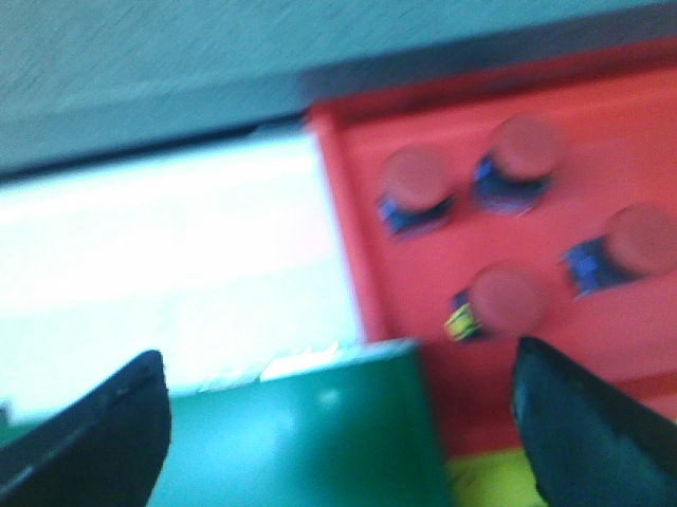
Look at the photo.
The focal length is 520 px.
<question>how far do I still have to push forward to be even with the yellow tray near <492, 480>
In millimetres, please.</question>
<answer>Looks like 138 millimetres.</answer>
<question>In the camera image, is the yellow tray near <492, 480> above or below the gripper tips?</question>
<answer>The yellow tray near <492, 480> appears below the gripper tips in the camera image.</answer>
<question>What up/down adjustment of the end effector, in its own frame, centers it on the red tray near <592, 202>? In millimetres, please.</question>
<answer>Move 27 millimetres down.</answer>
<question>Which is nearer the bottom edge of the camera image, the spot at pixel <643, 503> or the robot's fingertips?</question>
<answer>The spot at pixel <643, 503> is nearer the bottom of the camera image than the robot's fingertips.</answer>
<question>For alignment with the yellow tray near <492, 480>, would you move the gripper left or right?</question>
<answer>Right for the yellow tray near <492, 480>.</answer>
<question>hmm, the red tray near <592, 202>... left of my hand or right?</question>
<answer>Should be right.</answer>
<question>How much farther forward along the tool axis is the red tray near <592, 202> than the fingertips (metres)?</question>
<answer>0.237 metres in the pointing direction.</answer>
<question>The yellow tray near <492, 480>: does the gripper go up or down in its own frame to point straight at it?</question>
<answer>The gripper should go down.</answer>
